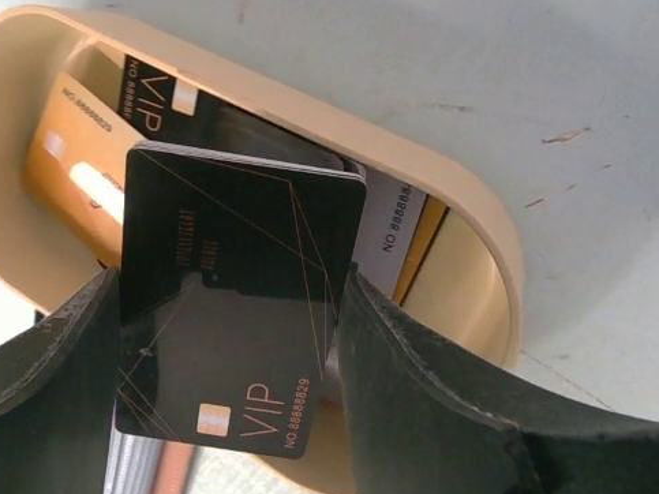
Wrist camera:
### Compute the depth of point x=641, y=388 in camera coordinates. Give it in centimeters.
18.1 centimeters from the camera.

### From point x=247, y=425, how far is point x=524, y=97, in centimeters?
I get 11.7 centimeters.

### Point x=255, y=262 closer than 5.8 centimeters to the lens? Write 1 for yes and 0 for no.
0

